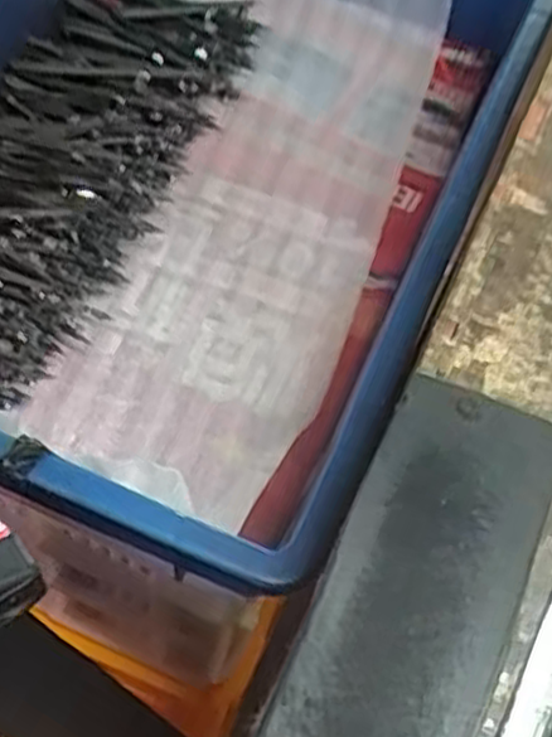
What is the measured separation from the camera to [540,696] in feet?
0.93

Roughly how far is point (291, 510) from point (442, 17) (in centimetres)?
30.7

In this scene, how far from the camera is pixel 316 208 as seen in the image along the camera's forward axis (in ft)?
1.65

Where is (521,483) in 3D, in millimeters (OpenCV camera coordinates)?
(82, 40, 309)

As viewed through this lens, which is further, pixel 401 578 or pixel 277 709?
pixel 401 578

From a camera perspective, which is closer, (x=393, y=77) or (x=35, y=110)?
(x=35, y=110)

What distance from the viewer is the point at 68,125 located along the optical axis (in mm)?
478

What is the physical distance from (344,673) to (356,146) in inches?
13.28

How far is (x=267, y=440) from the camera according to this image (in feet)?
1.41

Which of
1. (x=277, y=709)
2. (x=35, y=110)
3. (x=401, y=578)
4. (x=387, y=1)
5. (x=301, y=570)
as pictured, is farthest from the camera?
(x=387, y=1)

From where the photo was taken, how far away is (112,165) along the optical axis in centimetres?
46.2

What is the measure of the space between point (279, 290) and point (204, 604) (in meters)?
0.18

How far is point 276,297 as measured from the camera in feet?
1.57

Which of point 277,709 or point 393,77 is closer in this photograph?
point 277,709

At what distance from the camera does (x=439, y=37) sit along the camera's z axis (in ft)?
1.81

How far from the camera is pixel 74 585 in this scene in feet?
1.85

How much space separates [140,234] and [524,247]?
0.19 meters

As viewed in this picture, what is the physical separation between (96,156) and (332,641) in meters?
0.29

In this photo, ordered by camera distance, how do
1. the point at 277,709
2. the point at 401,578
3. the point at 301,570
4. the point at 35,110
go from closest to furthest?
the point at 277,709
the point at 401,578
the point at 301,570
the point at 35,110

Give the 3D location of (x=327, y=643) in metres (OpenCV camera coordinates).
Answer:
(0.016, 0.085, 0.270)

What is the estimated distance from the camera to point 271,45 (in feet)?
1.83

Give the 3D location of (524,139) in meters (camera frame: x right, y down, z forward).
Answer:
(0.101, -0.093, 0.391)

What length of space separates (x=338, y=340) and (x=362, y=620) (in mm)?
216
